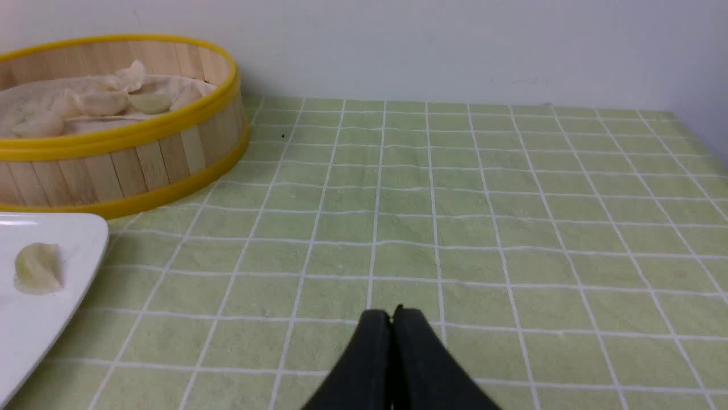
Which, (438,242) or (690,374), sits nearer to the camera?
(690,374)

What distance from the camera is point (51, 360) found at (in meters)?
0.294

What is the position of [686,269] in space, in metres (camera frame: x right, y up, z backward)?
(0.215, -0.038, -0.358)

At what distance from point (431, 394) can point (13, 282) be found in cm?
35.9

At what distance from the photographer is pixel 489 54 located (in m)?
0.572

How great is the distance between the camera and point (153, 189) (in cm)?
41.3

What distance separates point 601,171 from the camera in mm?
472

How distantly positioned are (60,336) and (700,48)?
64.1 cm

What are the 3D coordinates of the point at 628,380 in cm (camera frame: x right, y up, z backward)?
(13.8, -9.1, -28.3)

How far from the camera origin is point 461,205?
16.64 inches

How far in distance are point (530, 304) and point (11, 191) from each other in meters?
0.384

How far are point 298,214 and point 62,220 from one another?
6.57 inches

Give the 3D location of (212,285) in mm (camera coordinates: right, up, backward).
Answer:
(-108, -47, -344)

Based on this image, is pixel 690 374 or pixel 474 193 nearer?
pixel 690 374

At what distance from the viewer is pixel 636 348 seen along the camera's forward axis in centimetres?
30.0

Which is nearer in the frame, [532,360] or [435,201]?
[532,360]

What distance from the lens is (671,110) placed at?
1.954 ft

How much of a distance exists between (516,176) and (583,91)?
19.9cm

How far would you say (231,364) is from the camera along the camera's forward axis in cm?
29.1

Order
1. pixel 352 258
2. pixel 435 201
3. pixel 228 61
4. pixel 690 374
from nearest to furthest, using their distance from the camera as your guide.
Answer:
pixel 690 374, pixel 352 258, pixel 435 201, pixel 228 61

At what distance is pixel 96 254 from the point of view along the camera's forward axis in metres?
0.339

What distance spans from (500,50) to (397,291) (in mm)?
348

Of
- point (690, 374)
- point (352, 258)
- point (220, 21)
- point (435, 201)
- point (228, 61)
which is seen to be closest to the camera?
point (690, 374)
